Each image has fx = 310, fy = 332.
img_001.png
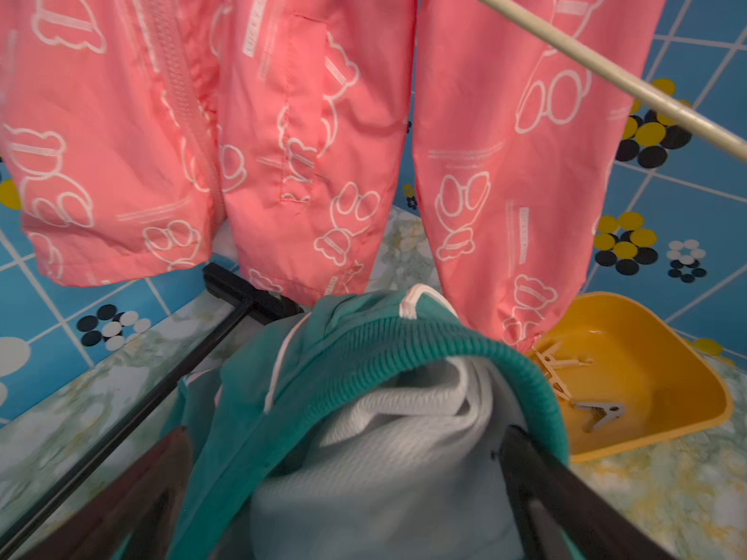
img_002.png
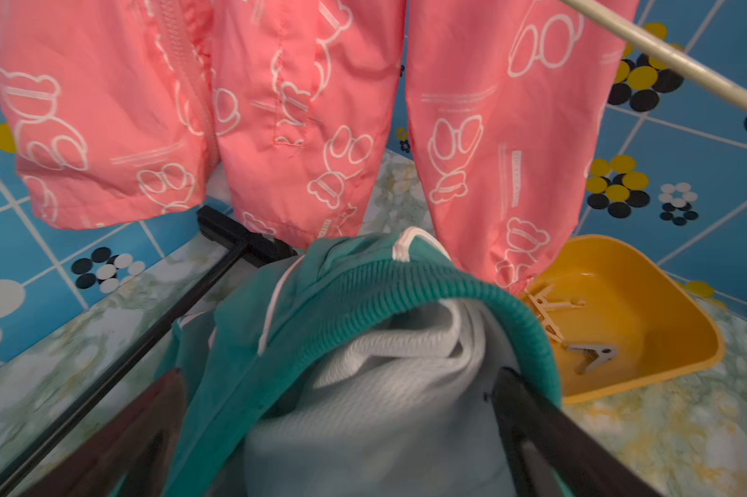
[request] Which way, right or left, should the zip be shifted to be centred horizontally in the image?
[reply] Right.
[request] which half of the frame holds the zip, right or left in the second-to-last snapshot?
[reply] Left.
